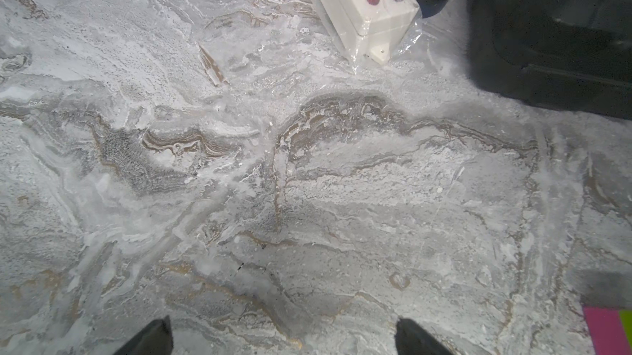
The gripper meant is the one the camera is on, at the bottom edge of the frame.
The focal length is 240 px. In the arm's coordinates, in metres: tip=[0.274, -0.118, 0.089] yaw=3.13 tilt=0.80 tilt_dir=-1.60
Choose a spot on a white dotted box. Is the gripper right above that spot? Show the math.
White dotted box: pixel (368, 23)
Spot straight below the gripper: (281, 313)
Error right in the picture: about 0.072 m
Error up in the picture: about 0.209 m
Picture right, in the arm's axes = (cos(yaw), sin(yaw)) = (cos(3.13), sin(3.13)) = (-1.000, 0.012)
Picture up, in the arm's axes = (-sin(yaw), cos(yaw)) = (-0.012, -1.000)
Move = error right * picture right + error up * picture up = 0.072 * (-1.000, 0.012) + 0.209 * (-0.012, -1.000) = (-0.075, -0.208) m
New position = tip + move = (0.274, -0.118) + (-0.075, -0.208) = (0.199, -0.326) m
Length of the move = sqrt((-0.075)^2 + (-0.208)^2) = 0.221 m
Lined up (within 0.02 m)? 0.221 >= 0.02, so no
